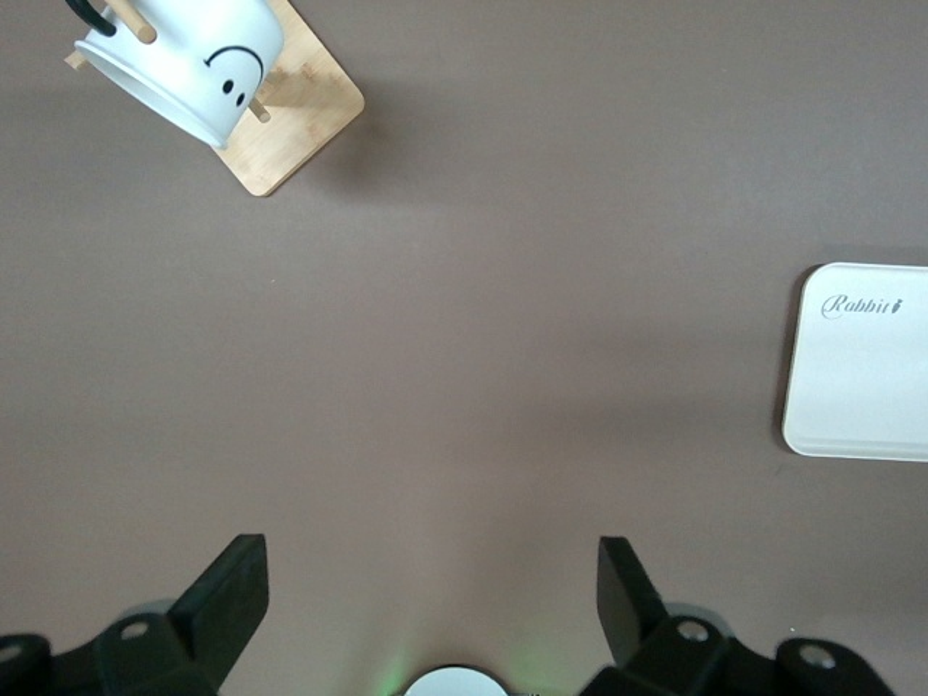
Input: In the picture from the camera on the wrist, what's the up/down difference between the black handle and the gripper's direction line?
Options: up 22.9 cm | down 22.9 cm
Output: up 22.9 cm
Input: The cup, left or right of the fingertips, and how much?
Options: left 13.9 cm | right 13.9 cm
Output: left 13.9 cm
Input: Distance from the jaw tips to the black handle along the approach axis?
Options: 10.0 cm | 16.2 cm
Output: 16.2 cm
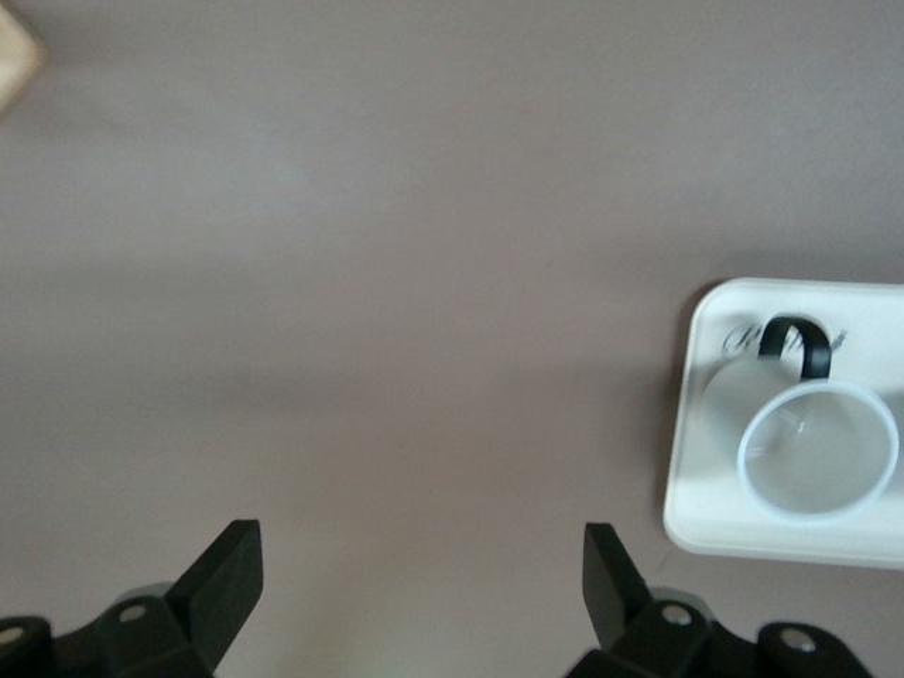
Input: In the picture from the camera on the wrist, what's the up/down difference between the black handle and the gripper's direction line?
Options: up 4.3 cm | down 4.3 cm
Output: up 4.3 cm
Input: The black handle, left or right of the fingertips, and how much?
Options: right 22.7 cm | left 22.7 cm
Output: right 22.7 cm
Input: Distance from the jaw tips to the cup along the approach axis?
Options: 23.0 cm | 47.4 cm
Output: 23.0 cm
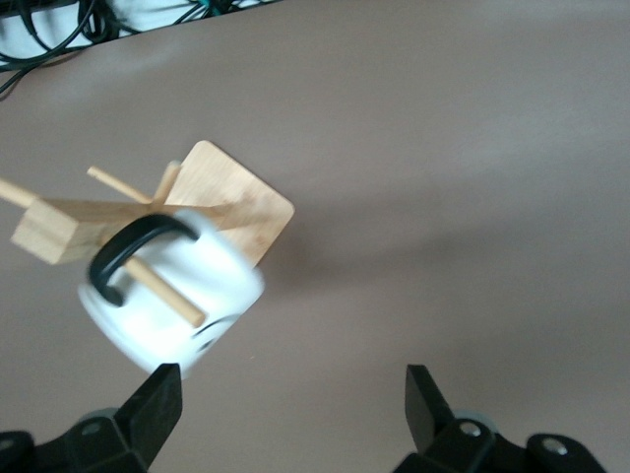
Input: In the picture from the camera on the wrist, what's the up/down difference between the black handle and the gripper's direction line?
Options: down 6.6 cm | up 6.6 cm
Output: up 6.6 cm
Input: The black handle, left or right of the fingertips, and how much?
Options: right 8.2 cm | left 8.2 cm
Output: left 8.2 cm
Input: Distance from the jaw tips to the black handle along the approach axis?
Options: 5.3 cm | 9.6 cm | 3.0 cm
Output: 5.3 cm
